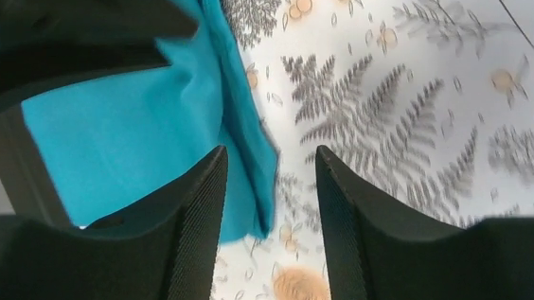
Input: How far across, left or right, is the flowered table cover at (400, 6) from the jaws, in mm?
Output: 65 mm right
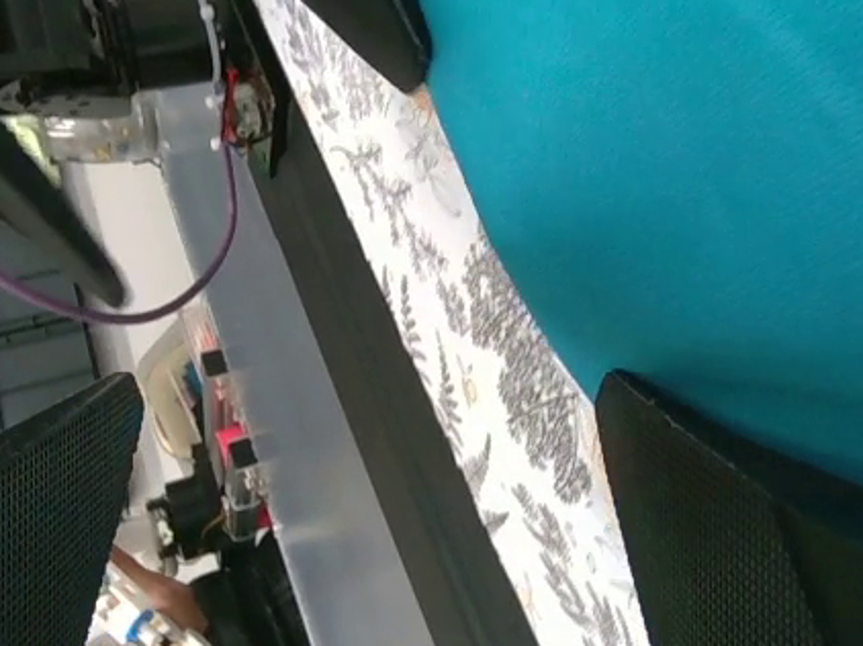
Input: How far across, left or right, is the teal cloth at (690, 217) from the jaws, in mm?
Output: 51 mm right
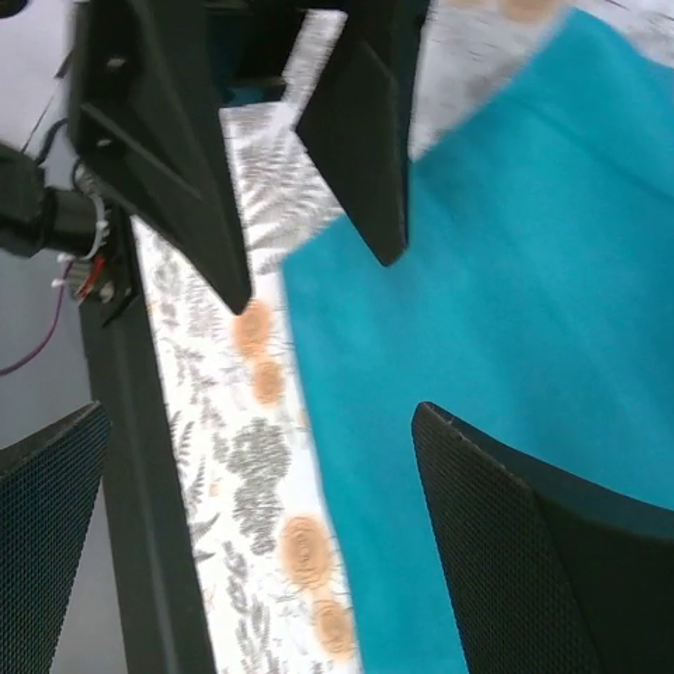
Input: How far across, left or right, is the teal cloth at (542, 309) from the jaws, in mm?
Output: 113 mm right
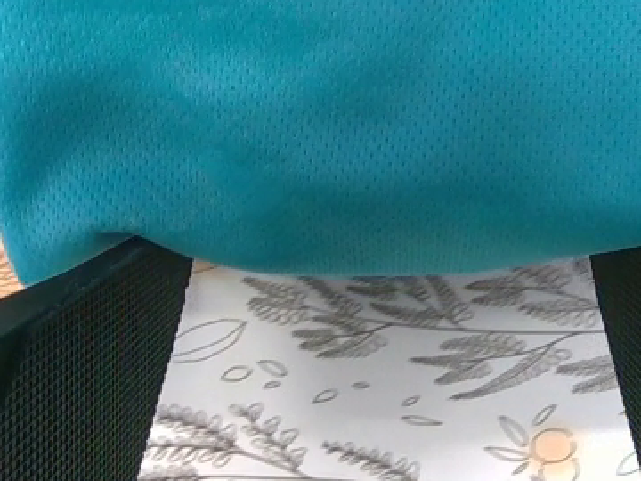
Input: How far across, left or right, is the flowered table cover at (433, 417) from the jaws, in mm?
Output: 11 mm right
